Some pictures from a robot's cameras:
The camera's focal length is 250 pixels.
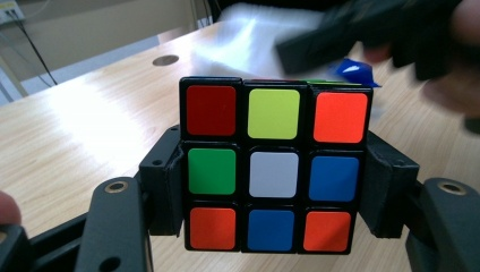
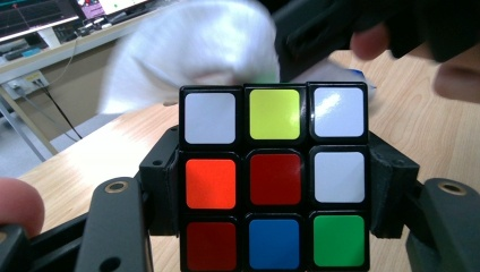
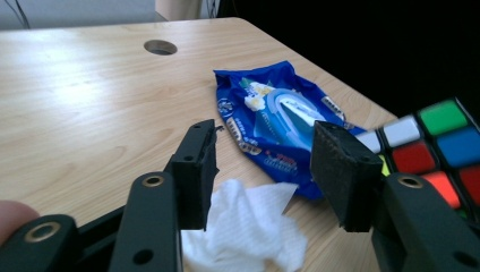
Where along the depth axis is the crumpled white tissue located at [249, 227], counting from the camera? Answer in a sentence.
The distance from the camera to the crumpled white tissue located at [249, 227] is 0.171 m.
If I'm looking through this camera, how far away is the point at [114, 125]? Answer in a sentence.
Along the camera's viewing axis, the point at [114, 125] is 0.243 m out.
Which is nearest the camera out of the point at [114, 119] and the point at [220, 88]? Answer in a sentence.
Of the two, the point at [114, 119] and the point at [220, 88], the one nearest the camera is the point at [114, 119].
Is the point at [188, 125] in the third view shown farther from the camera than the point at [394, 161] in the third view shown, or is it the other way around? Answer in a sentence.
Comparing how far the point at [188, 125] in the third view shown and the point at [394, 161] in the third view shown are from the camera, the farther is the point at [188, 125] in the third view shown.
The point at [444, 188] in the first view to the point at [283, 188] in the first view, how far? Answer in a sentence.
The distance separating the point at [444, 188] in the first view and the point at [283, 188] in the first view is roughly 0.044 m.
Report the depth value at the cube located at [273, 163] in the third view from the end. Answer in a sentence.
The cube located at [273, 163] in the third view from the end lies at roughly 0.082 m from the camera.
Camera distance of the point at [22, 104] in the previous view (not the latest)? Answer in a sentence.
Relative to the camera, the point at [22, 104] in the previous view (not the latest) sits at a depth of 1.229 m.
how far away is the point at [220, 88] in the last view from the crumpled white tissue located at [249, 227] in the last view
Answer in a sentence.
The 3D distance between the crumpled white tissue located at [249, 227] in the last view and the point at [220, 88] in the last view comes to 0.191 m.
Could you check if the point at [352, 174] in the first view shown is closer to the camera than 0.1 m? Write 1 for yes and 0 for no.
1
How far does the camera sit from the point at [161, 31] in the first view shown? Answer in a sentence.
Looking through the camera, the point at [161, 31] in the first view shown is about 1.672 m away.
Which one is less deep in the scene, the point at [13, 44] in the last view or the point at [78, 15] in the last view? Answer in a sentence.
Of the point at [78, 15] in the last view and the point at [13, 44] in the last view, the one nearer the lens is the point at [13, 44] in the last view.
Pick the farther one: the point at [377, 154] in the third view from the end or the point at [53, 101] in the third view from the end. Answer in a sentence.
Ranking the point at [377, 154] in the third view from the end and the point at [53, 101] in the third view from the end by depth, the farther comes out as the point at [53, 101] in the third view from the end.
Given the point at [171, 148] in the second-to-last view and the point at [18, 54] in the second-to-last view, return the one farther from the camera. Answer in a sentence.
Checking the point at [171, 148] in the second-to-last view against the point at [18, 54] in the second-to-last view, the farther from the camera turns out to be the point at [18, 54] in the second-to-last view.
